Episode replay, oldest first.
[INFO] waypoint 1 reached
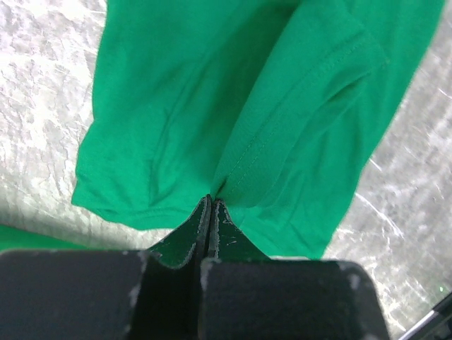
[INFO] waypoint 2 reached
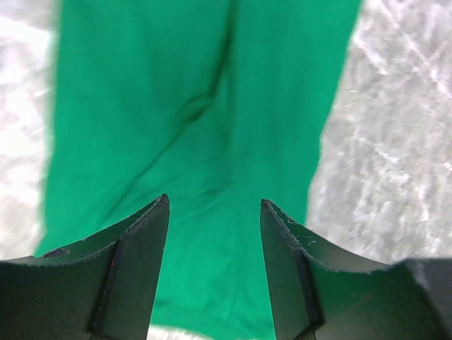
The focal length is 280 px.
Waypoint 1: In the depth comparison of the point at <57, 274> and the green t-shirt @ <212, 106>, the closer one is the point at <57, 274>.
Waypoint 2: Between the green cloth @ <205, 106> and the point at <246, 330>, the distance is 22.3 cm.
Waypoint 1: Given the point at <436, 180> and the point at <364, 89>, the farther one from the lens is the point at <436, 180>.
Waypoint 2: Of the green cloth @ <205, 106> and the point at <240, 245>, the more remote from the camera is the point at <240, 245>.
